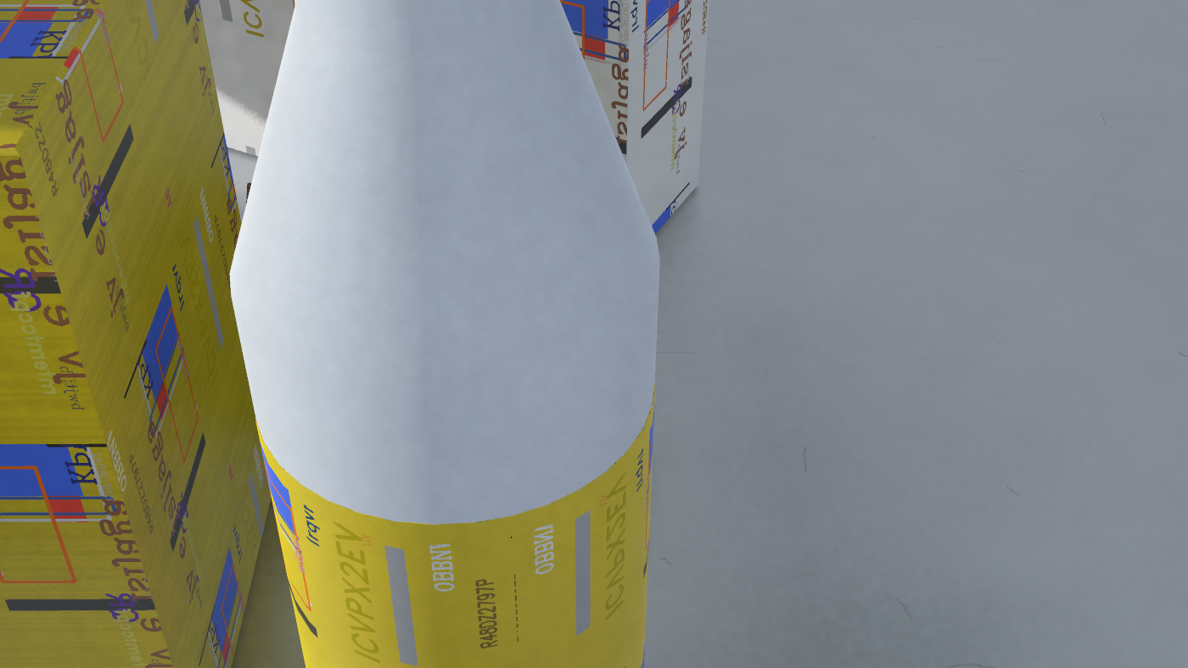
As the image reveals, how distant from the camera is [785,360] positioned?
0.393 meters

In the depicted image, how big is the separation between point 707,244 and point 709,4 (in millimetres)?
167

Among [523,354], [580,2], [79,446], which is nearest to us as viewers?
[523,354]

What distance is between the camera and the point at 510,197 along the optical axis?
168 mm

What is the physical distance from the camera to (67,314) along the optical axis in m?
0.212

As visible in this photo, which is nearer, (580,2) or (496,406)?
(496,406)

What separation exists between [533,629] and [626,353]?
4.7 cm

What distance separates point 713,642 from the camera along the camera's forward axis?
317 mm

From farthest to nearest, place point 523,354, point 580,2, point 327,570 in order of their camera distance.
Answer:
1. point 580,2
2. point 327,570
3. point 523,354

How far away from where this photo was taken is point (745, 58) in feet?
1.740

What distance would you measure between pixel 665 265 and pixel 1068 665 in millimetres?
171

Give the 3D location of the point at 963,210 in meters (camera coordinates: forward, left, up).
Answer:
(0.452, -0.119, 0.040)

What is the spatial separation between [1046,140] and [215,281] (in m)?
0.308

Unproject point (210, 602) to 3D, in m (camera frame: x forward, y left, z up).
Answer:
(0.293, 0.080, -0.056)

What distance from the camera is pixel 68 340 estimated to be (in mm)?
215

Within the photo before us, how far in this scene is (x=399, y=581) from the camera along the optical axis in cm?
19.7

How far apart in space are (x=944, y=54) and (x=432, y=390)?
407 mm

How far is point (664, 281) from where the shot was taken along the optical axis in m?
0.422

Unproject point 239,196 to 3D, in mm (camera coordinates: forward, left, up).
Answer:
(457, 116, 45)

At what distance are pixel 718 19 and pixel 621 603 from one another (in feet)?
1.241

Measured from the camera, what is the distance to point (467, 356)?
0.567 ft

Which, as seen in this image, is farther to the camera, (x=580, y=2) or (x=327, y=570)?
(x=580, y=2)

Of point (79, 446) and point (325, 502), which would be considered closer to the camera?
point (325, 502)
